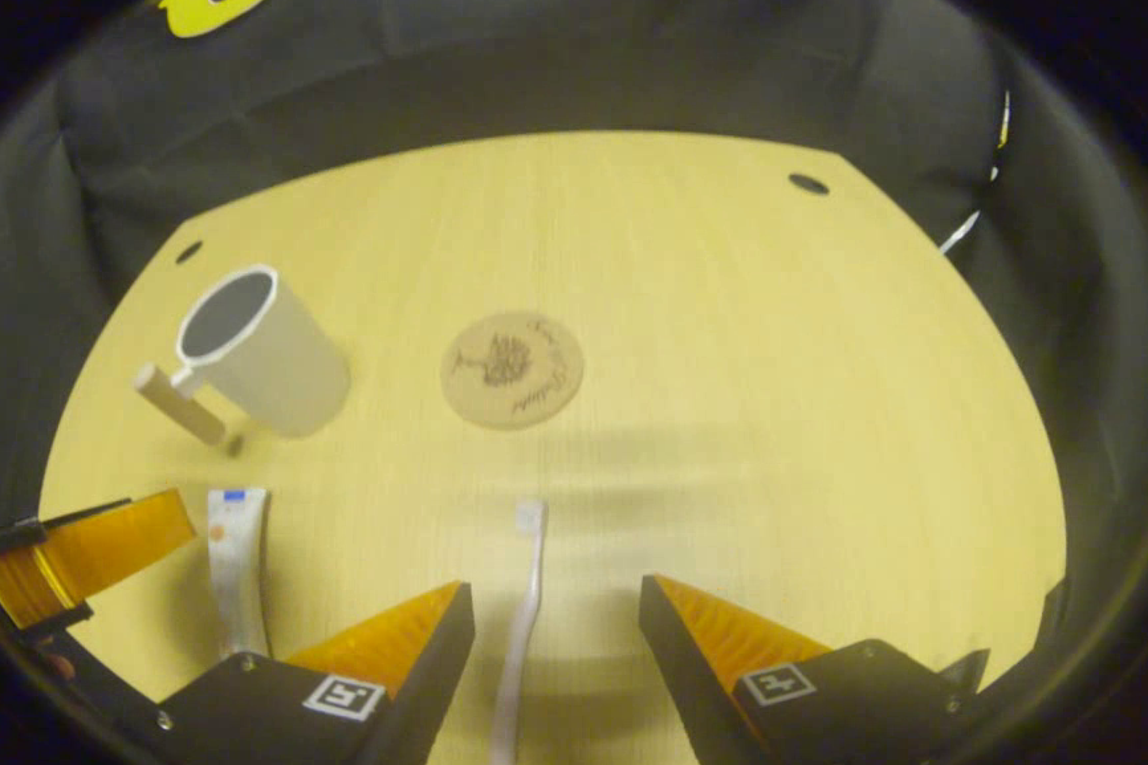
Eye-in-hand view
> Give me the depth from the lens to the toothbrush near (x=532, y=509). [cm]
Approximately 23.1 centimetres.
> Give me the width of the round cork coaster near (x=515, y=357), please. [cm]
Around 9.5 centimetres across.
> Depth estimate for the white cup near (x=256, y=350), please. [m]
Approximately 0.189 metres.
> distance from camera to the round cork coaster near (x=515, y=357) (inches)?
Depth: 11.1 inches.
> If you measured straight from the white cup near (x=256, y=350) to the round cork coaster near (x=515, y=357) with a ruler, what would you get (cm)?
Roughly 16.5 centimetres.
